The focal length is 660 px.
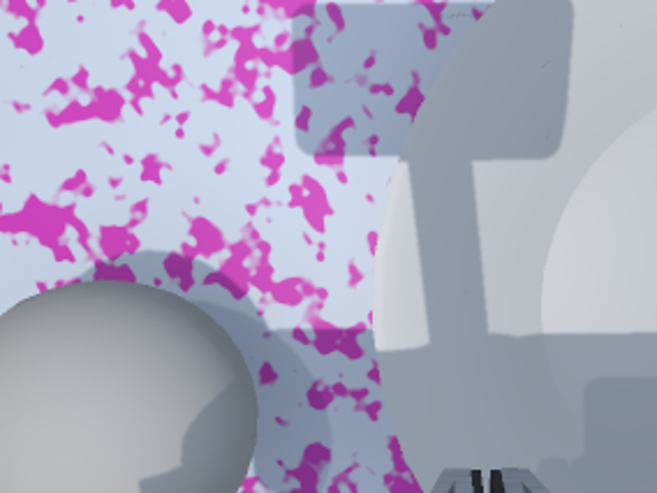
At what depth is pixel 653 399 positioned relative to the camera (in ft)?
0.532

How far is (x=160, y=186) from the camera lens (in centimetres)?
18.5

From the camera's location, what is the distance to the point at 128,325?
0.138 meters

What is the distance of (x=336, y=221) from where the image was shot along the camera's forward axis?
0.178 m
